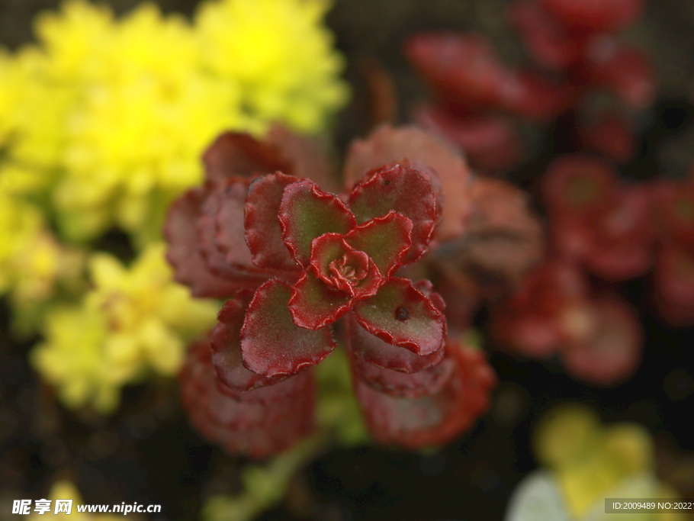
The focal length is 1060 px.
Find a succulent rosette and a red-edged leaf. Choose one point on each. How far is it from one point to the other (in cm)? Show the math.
Succulent rosette: at (316, 288), depth ≈ 12.4 cm
Red-edged leaf: at (431, 409), depth ≈ 14.4 cm
Gap in the image plane ≈ 2.2 cm
Depth gap = 14.4 − 12.4 = 2.0 cm
Straight-line distance = √(gap in the image plane² + depth gap²) = √(2.2² + 2.0²) = 3.0 cm
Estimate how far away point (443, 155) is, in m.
0.140
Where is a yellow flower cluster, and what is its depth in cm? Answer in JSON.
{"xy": [120, 329], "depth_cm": 16.5}
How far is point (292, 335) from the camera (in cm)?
12.4
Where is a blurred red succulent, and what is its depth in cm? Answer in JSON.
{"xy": [572, 326], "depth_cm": 19.0}
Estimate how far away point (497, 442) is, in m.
0.211
